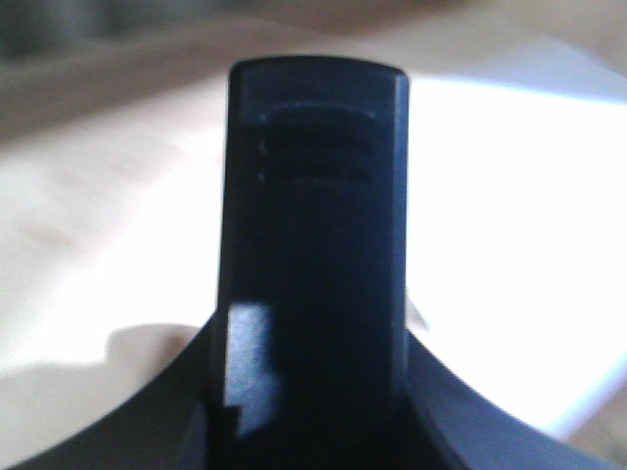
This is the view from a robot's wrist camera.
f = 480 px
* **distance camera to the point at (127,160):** 28.3 centimeters.
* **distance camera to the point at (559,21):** 44.0 centimeters.
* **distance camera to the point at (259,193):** 8.3 centimeters.
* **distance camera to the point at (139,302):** 22.0 centimeters.
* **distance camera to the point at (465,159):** 30.5 centimeters.
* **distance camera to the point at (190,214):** 25.8 centimeters.
